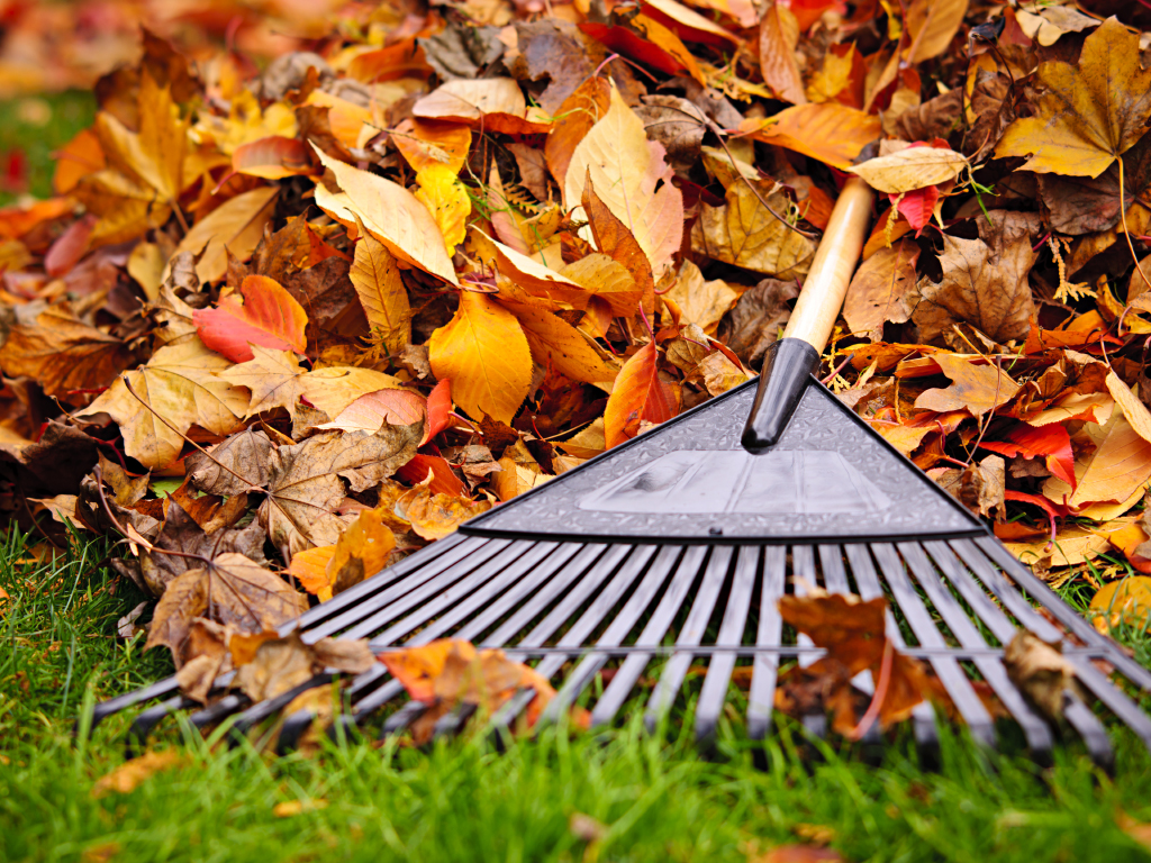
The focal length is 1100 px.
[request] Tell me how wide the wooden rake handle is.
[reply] 0.026 m.
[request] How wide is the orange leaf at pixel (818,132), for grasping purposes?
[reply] 0.040 m.
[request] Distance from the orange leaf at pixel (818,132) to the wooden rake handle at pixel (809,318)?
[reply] 0.178 m.
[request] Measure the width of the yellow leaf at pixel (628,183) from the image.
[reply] 0.066 m.
